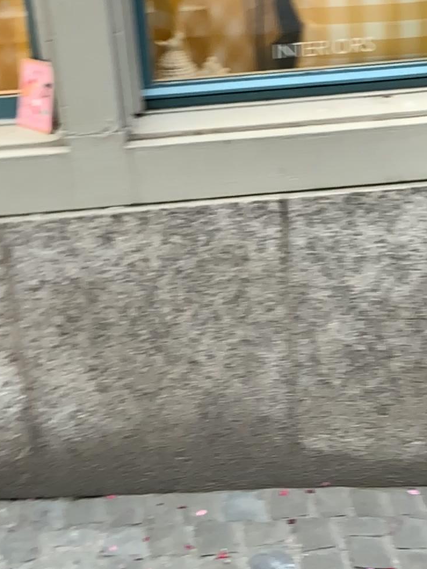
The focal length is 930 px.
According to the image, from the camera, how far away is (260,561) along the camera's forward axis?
7.05 ft

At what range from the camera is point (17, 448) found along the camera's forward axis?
7.51 feet

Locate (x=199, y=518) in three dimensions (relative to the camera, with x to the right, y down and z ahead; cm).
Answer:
(-3, 54, 226)

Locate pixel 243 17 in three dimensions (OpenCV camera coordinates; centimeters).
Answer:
(7, -68, 230)

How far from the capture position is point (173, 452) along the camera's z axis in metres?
2.31

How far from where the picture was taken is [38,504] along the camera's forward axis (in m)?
2.30

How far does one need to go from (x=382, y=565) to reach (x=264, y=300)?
64 centimetres

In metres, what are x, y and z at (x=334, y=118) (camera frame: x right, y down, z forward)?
(0.27, -0.37, 2.01)

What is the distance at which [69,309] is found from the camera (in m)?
2.12

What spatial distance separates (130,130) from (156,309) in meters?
0.42

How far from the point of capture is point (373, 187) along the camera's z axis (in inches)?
79.8

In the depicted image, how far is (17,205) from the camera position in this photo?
2022 millimetres

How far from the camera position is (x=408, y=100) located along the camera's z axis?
2.05 meters

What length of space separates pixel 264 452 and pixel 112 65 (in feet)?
3.34

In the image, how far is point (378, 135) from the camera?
199 cm
